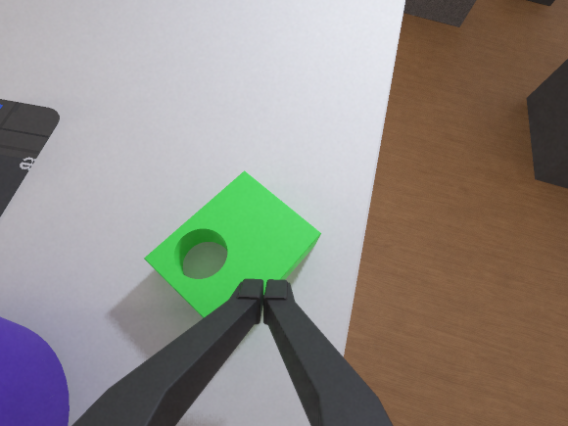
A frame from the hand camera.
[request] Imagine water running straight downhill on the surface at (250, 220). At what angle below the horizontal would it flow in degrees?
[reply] approximately 0 degrees
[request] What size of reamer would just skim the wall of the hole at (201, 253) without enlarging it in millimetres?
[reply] approximately 27 mm
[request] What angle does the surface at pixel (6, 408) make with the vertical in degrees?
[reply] approximately 5 degrees
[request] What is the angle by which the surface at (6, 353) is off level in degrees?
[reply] approximately 84 degrees
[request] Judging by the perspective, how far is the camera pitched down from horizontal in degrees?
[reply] approximately 65 degrees
